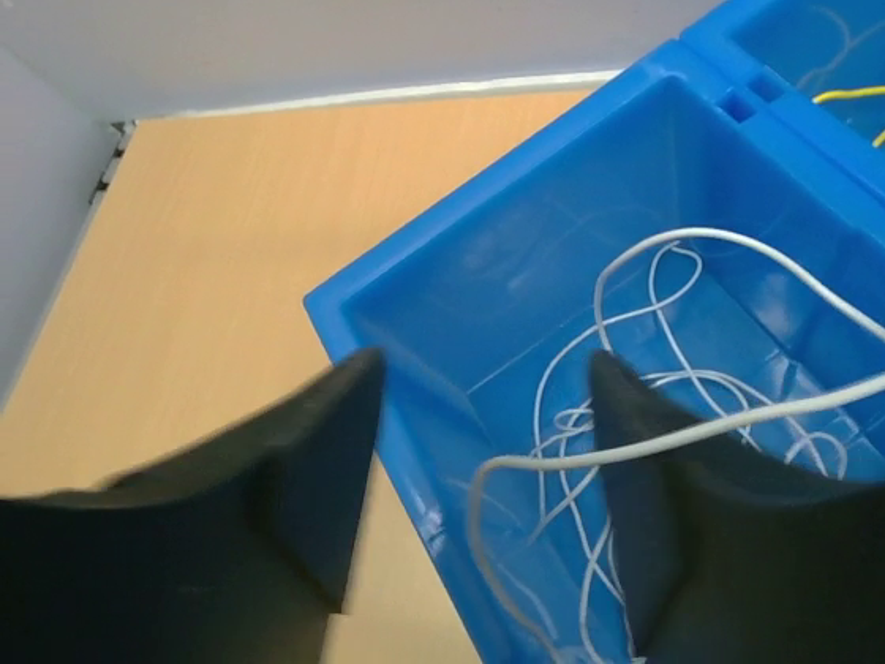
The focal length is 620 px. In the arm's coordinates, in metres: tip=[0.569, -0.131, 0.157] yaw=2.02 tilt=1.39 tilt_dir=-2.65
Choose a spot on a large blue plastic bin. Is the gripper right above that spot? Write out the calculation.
Large blue plastic bin: at (471, 296)
Going straight down, the gripper lands at: (570, 475)
Offset right in the picture ≈ -0.024 m
Offset up in the picture ≈ 0.052 m
Picture right, in the arm's axes = (cos(yaw), sin(yaw)) = (cos(2.02), sin(2.02)) = (-0.434, 0.901)
Picture up, in the arm's axes = (-sin(yaw), cos(yaw)) = (-0.901, -0.434)
Move = offset right × picture right + offset up × picture up = -0.024 × (-0.434, 0.901) + 0.052 × (-0.901, -0.434) = (-0.036, -0.044) m
Goal = tip + move = (0.569, -0.131) + (-0.036, -0.044) = (0.533, -0.175) m
Distance to move = √((-0.036)² + (-0.044)²) = 0.057 m
Lined up (within 0.02 m)? 0.057 ≥ 0.02, so no
